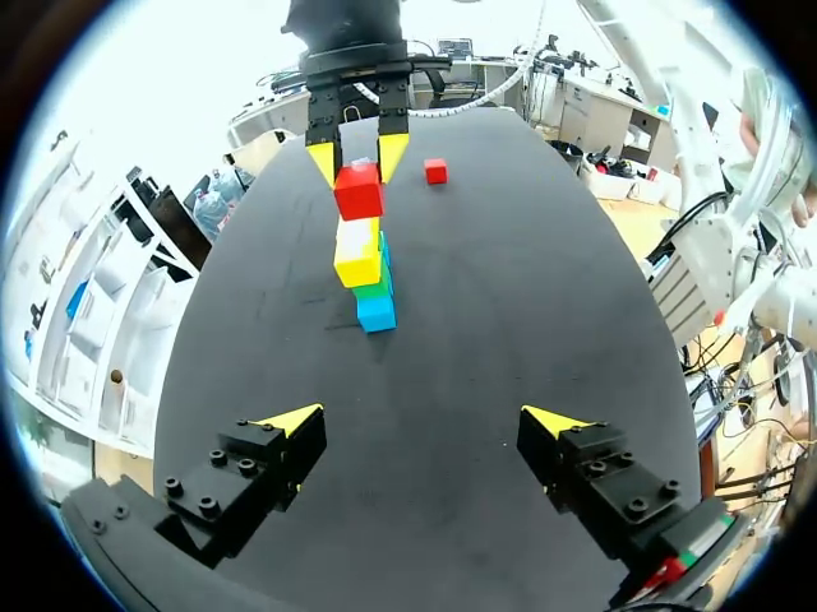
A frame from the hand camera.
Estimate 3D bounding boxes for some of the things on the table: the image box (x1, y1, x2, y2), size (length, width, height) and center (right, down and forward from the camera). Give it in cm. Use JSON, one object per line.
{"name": "blue block", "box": [357, 296, 397, 333], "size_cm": [3.3, 1.7, 3.5], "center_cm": [-2.8, 1.0, 25.2]}

